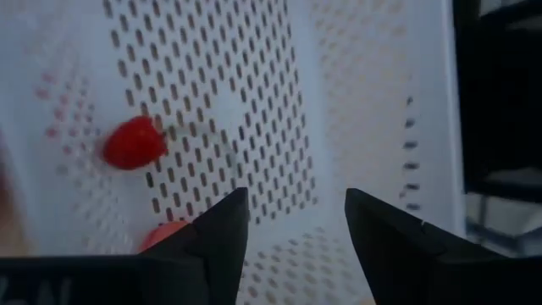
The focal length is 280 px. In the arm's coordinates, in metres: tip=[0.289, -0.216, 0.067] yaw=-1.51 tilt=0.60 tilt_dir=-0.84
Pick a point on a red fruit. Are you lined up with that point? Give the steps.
Red fruit: at (132, 141)
Going straight down, the gripper lands at: (235, 186)
Gap right in the picture ≈ -0.058 m
Gap up in the picture ≈ 0.027 m
Picture right, in the arm's axes = (cos(yaw), sin(yaw)) = (cos(-1.51), sin(-1.51)) = (0.061, -0.998)
Picture up, in the arm's axes = (-sin(yaw), cos(yaw)) = (0.998, 0.061)
Move = gap right × picture right + gap up × picture up = -0.058 × (0.061, -0.998) + 0.027 × (0.998, 0.061) = (0.023, 0.060) m
New position = tip + move = (0.289, -0.216) + (0.023, 0.060) = (0.312, -0.156) m
Distance to move = √(0.023² + 0.060²) = 0.064 m
Lined up (within 0.02 m)? 0.064 ≥ 0.02, so no
